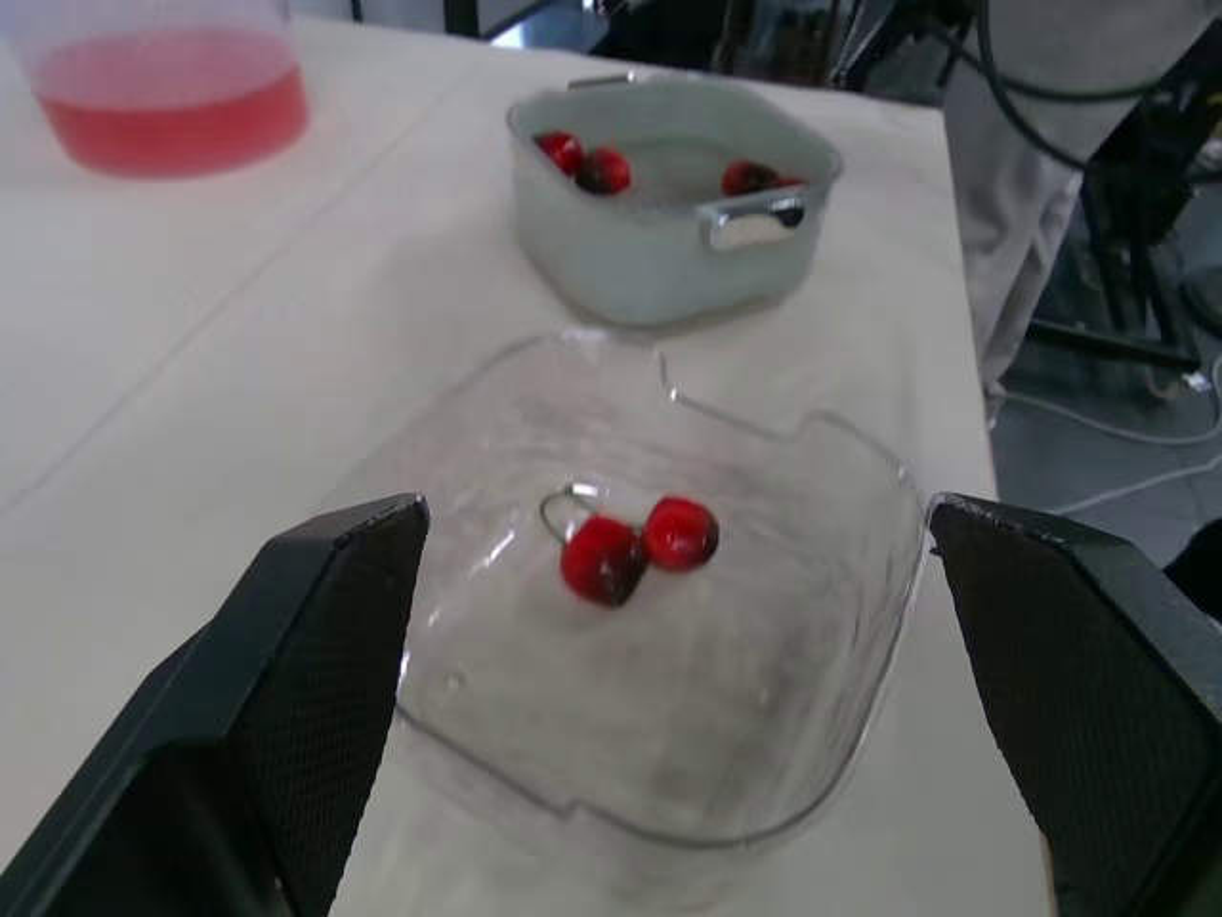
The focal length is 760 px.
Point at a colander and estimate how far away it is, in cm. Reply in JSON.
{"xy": [632, 268], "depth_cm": 35.5}
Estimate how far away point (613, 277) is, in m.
0.362
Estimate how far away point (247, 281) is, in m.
0.410
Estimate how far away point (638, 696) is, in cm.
25.5
